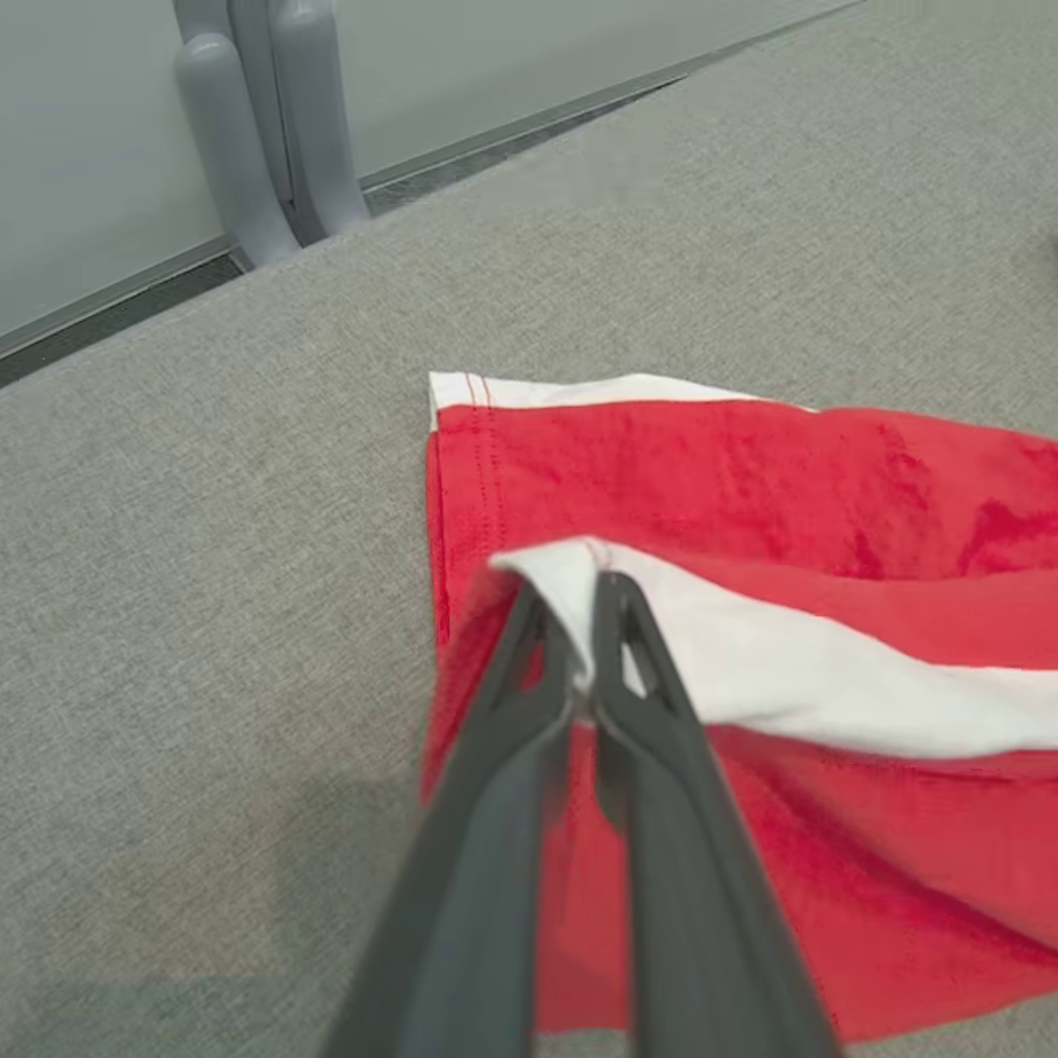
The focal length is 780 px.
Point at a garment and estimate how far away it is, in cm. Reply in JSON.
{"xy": [1053, 816], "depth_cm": 21.1}
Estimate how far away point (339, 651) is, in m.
0.213
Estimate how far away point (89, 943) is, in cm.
17.6
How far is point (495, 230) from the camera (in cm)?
29.4
